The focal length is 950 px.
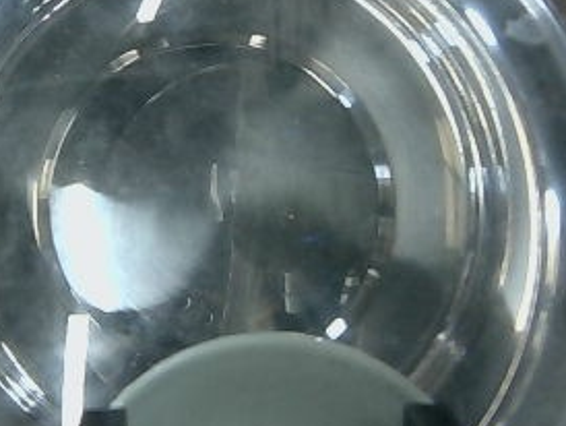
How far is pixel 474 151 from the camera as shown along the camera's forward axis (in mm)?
272

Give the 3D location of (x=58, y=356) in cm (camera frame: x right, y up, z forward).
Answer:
(-6.5, -4.2, 28.1)

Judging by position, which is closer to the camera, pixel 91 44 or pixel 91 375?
pixel 91 44

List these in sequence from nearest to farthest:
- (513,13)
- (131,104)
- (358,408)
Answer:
1. (358,408)
2. (513,13)
3. (131,104)

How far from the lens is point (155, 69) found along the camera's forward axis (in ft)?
0.87

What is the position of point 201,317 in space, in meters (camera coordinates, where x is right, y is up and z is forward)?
(-0.025, -0.031, 0.294)

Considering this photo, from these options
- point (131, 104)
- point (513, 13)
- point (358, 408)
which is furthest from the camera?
point (131, 104)

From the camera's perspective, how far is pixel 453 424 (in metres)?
0.15

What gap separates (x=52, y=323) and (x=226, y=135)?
0.07 m

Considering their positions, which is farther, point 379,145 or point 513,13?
point 379,145

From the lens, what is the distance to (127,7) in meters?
0.24

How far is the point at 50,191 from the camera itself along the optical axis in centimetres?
26.9

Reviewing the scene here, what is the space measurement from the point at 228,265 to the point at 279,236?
1.8cm

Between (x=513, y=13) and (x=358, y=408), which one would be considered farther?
(x=513, y=13)

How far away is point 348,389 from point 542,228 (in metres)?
0.12

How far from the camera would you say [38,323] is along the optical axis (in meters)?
0.28

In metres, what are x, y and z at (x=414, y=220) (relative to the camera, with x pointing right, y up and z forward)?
(0.038, -0.002, 0.288)

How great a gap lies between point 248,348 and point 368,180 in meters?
0.13

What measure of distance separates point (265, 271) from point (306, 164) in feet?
0.12

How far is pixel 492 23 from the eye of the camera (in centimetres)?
24.1

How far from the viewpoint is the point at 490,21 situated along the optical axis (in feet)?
0.79

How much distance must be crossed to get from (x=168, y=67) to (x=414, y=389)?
0.13 m

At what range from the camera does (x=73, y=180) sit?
10.68 inches
